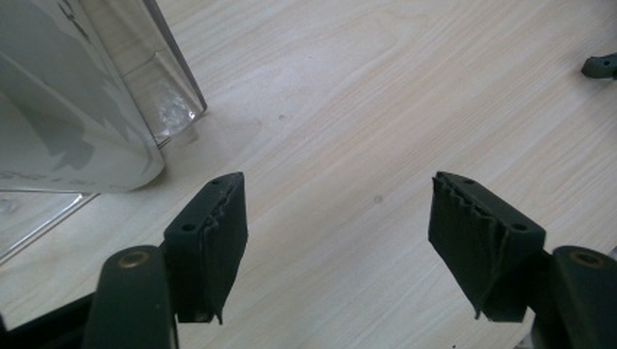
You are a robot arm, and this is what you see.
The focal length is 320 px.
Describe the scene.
A dark two-fingered gripper is open above a pale surface with a wood-grain pattern. At the upper left there is a smooth grey-white object with a rounded corner, next to clear plastic pieces. Part of a small dark object shows at the right edge.

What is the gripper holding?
The gripper isn't holding anything; its fingers are open with only the surface visible between them.

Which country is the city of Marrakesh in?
Morocco

Would you say pixel 390,60 is behind the point at pixel 58,117, depth-wise, from the camera's view?
yes

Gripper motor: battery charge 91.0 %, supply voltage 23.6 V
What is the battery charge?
The battery charge is 91.0 %.

Measure pixel 9,118 to the point at pixel 58,117, straight line.
around 13 millimeters

What depth does the camera see pixel 57,185 at?
around 105 millimeters

